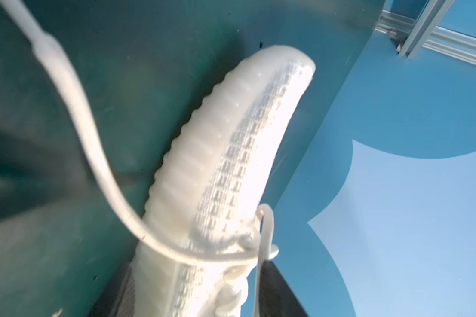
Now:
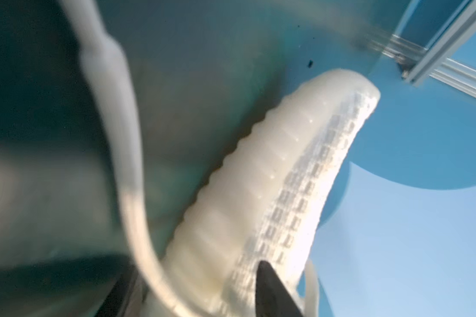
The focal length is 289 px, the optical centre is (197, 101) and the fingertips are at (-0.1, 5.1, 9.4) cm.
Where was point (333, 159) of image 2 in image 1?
[268, 118]
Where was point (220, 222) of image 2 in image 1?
[180, 176]
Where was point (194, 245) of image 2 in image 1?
[162, 197]
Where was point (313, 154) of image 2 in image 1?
[252, 116]
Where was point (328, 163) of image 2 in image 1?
[264, 121]
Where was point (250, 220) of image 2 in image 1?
[205, 172]
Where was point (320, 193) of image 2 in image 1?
[262, 147]
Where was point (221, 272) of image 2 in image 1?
[185, 215]
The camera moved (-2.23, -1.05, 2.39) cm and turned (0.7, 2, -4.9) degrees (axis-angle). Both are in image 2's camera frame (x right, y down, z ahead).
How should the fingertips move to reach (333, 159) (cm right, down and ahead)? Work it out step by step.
Match in image 1: (268, 118)
Lens distortion: small
Corrected for the turn = (268, 118) rotated by (-0.7, -2, 4.9) degrees = (256, 127)
Parallax in x = 256 − 333 = -77 px
Pixels from centre = 256 − 197 = 59 px
Depth = (focal length × move right − pixels from centre × move ahead) ÷ parallax = (289 × (-2.23) − 59 × 2.39) ÷ (-77) = (-644.47 − 141.01) ÷ (-77) = -785.48 ÷ (-77) = 10.2 cm
Right of the camera = (x − centre x) × depth ÷ focal length = (333 − 197) × 10.2 ÷ 289 = 4.8 cm
Down from the camera = (y − centre y) × depth ÷ focal length = (159 − 101) × 10.2 ÷ 289 = 2.0 cm
From the fingertips = (right, down, depth) − fingertips = (4.8, 2.0, 10.2) − (-0.1, 5.1, 9.4) = (4.9, -3.1, 0.8) cm
Between the fingers? no
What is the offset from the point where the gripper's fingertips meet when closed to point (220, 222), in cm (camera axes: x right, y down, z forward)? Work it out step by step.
Match in image 1: (180, 176)
Lens distortion: small
Corrected for the turn = (180, 176) rotated by (-0.7, -2, 4.9) degrees = (163, 178)
Parallax in x = 163 − 220 = -57 px
Pixels from centre = 163 − 197 = -34 px
Depth = (focal length × move right − pixels from centre × move ahead) ÷ parallax = (289 × (-2.23) − (-34) × 2.39) ÷ (-57) = (-644.47 − (-81.26)) ÷ (-57) = -563.21 ÷ (-57) = 9.9 cm
Right of the camera ≈ 0.8 cm
Down from the camera ≈ 3.8 cm
From the fingertips = (right, down, depth) − fingertips = (0.8, 3.8, 9.9) − (-0.1, 5.1, 9.4) = (0.9, -1.3, 0.5) cm
Between the fingers? maybe
